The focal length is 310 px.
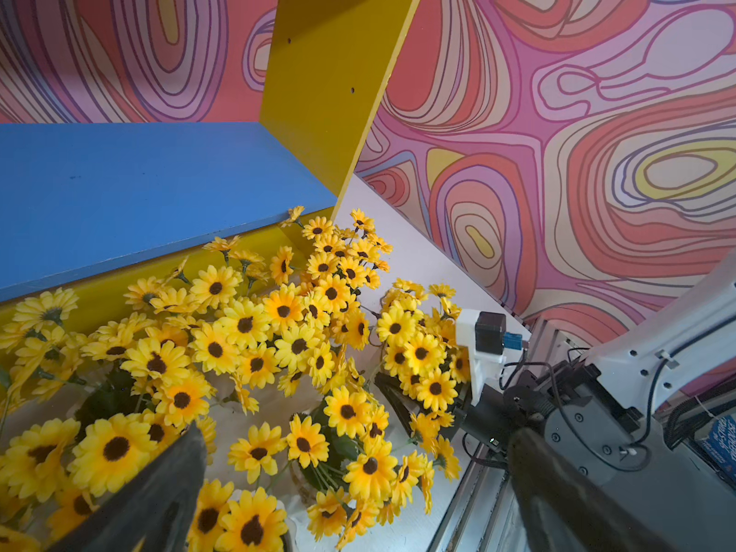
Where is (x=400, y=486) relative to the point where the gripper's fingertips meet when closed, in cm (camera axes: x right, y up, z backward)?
(2.7, -9.5, -13.3)

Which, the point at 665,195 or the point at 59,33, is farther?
the point at 665,195

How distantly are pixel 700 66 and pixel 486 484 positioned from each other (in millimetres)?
659

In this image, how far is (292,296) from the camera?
0.27 m

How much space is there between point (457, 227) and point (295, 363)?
2.059ft

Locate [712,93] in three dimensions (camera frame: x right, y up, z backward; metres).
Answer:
(0.522, 0.260, -0.487)

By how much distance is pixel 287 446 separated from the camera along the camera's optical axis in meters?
0.20

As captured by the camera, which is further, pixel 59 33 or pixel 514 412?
pixel 59 33

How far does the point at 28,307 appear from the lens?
21.3 cm

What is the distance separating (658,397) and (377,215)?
1.858ft

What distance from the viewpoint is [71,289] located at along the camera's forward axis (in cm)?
23.8

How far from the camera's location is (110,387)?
231 millimetres

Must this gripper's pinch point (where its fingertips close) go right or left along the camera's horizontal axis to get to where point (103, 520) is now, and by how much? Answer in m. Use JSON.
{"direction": "left", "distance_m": 0.049}

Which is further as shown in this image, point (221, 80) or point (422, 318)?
point (221, 80)

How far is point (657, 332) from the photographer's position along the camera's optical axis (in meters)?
0.31

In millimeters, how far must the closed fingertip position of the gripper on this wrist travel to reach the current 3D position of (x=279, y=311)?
194

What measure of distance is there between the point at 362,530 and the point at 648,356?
0.30m

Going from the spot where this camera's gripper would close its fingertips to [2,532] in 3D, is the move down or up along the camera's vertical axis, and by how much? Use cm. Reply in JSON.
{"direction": "down", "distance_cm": 7.0}

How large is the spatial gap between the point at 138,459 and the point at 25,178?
26.3 cm

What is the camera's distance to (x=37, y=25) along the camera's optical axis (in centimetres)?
38.7

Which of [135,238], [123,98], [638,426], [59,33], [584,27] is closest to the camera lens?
[135,238]

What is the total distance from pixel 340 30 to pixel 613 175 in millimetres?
543

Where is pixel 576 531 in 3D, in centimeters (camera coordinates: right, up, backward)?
(4.6, -5.3, -7.1)

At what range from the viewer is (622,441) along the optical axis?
0.27 m

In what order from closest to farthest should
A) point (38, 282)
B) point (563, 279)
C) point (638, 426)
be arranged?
1. point (38, 282)
2. point (638, 426)
3. point (563, 279)

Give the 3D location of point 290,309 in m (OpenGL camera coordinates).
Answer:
(-0.070, -0.028, -0.275)

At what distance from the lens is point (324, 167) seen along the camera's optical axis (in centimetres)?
45.1
